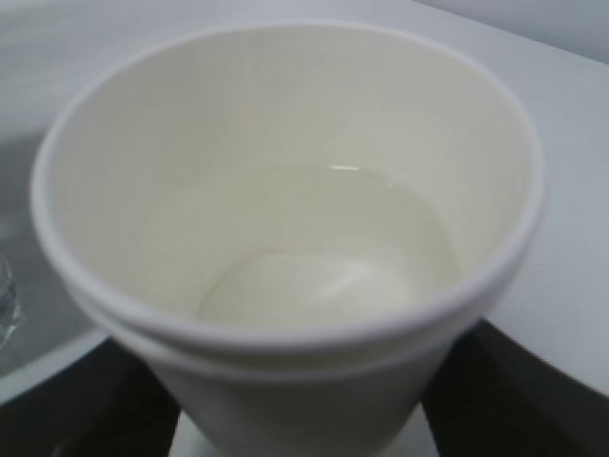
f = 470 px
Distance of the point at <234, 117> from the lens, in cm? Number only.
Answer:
10.6
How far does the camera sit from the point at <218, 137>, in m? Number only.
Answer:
0.107
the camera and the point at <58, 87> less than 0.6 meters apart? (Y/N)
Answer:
Y
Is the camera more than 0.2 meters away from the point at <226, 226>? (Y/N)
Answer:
N
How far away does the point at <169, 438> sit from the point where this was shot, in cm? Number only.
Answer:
10.0
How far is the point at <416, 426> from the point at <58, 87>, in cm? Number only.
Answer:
30.5
